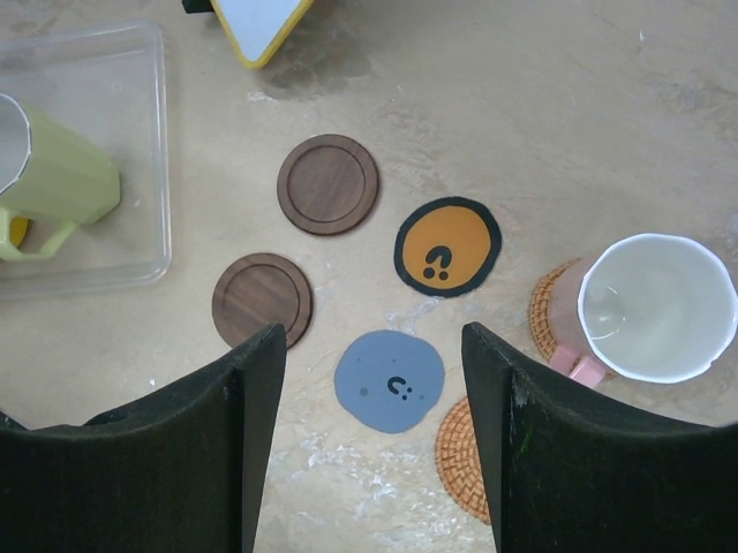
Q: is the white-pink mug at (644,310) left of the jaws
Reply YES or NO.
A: NO
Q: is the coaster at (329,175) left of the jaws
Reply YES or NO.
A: YES
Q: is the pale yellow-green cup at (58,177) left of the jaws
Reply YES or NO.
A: YES
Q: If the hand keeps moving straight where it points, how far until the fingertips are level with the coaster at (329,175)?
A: 9.3 in
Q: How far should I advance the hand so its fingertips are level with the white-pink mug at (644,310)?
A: 4.0 in
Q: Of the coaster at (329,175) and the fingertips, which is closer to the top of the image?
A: the coaster at (329,175)
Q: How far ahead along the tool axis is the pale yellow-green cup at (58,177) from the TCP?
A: 7.5 in
